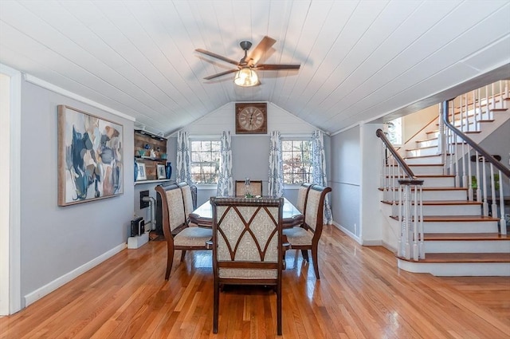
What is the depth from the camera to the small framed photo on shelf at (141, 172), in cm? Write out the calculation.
Opposite edges: (141, 162), (141, 180)
True size across the line of sight ~ 32.2 cm
Size in pixels = 180 - 162 = 18 px
Focal length ~ 270 px
Depth = focal length * true size / size in pixels = 270 * 32.2 / 18 = 483.0 cm
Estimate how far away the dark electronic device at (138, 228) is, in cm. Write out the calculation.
Opposite edges: (137, 217), (137, 236)
True size across the line of sight ~ 28.4 cm
Size in pixels = 236 - 217 = 19 px
Depth = focal length * true size / size in pixels = 270 * 28.4 / 19 = 403.6 cm
